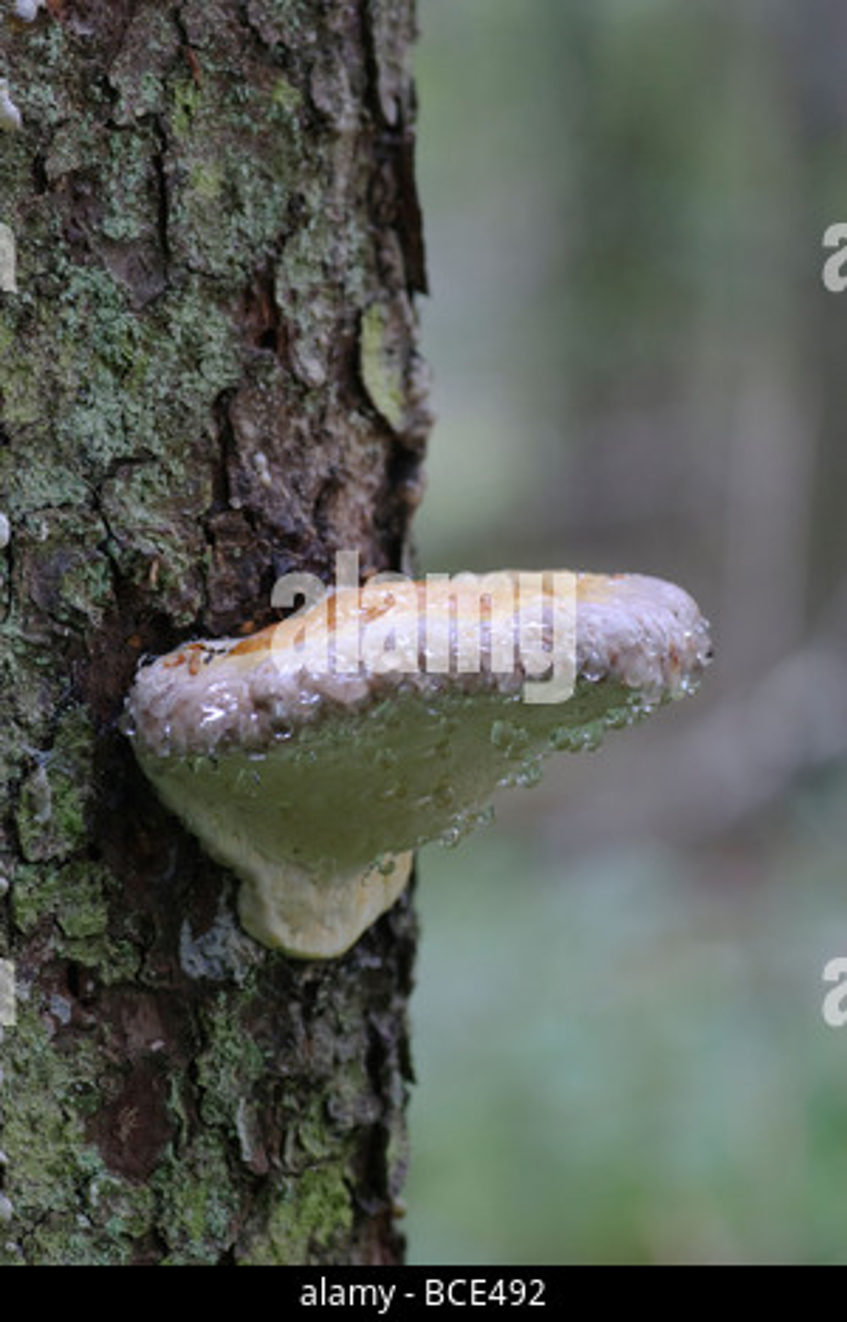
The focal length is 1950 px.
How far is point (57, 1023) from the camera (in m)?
0.47
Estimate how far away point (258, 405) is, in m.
0.50
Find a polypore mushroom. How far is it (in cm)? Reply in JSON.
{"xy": [393, 727], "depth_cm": 41.4}
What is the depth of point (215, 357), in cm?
48.9
